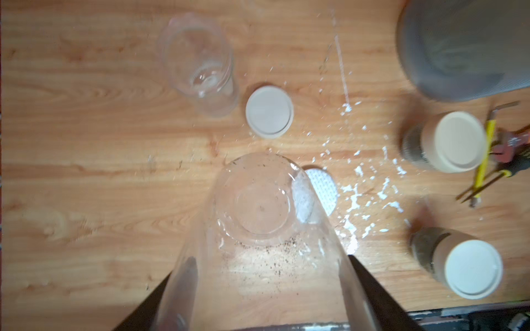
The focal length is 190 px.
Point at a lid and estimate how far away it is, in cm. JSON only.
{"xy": [269, 113], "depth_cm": 30.6}
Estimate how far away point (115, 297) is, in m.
0.297
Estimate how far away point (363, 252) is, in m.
0.329
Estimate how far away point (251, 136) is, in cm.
31.9
